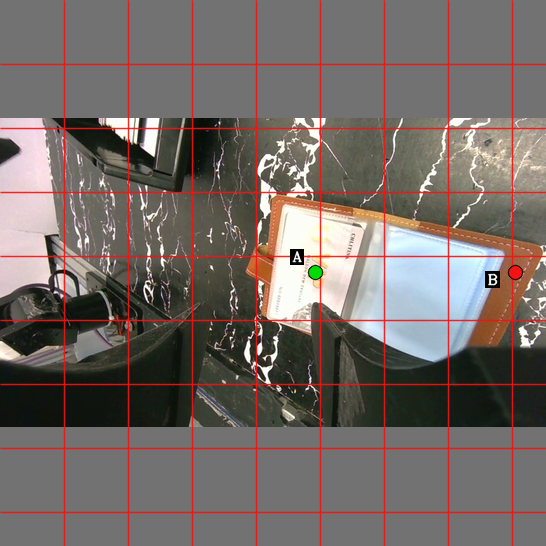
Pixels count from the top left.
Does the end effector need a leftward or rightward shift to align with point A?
right

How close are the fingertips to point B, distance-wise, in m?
0.133

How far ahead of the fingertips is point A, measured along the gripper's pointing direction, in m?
0.048

